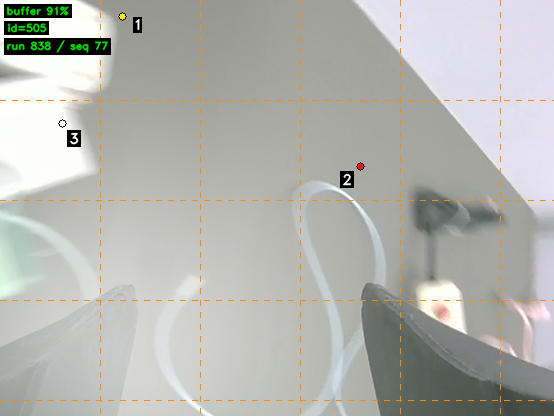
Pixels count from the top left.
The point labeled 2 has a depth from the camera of 50 centimeters.
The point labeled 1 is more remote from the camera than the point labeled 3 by 7 centimeters.
